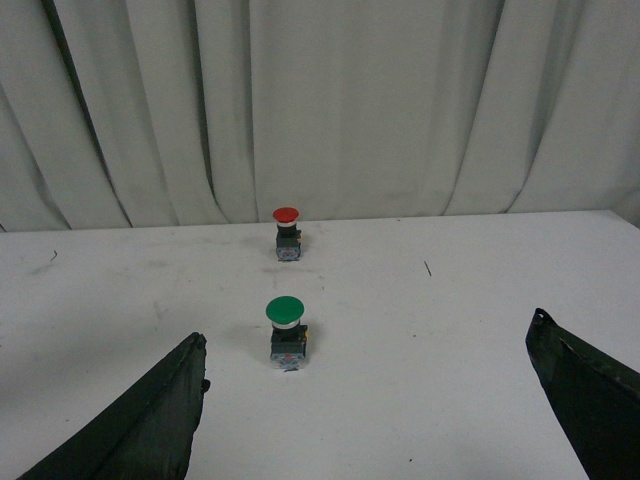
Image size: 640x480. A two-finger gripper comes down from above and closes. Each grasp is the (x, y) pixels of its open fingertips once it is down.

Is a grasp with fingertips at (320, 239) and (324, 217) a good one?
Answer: No

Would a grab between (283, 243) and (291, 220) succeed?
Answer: Yes

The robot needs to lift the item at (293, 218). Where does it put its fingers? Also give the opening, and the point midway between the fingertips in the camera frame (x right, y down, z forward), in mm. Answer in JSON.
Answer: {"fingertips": [[264, 241], [309, 222]], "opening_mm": 83, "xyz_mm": [-49, -19, 589]}

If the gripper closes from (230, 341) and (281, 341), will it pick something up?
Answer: No

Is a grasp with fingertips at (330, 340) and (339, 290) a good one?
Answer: No

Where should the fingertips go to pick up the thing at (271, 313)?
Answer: [[258, 329], [315, 331]]

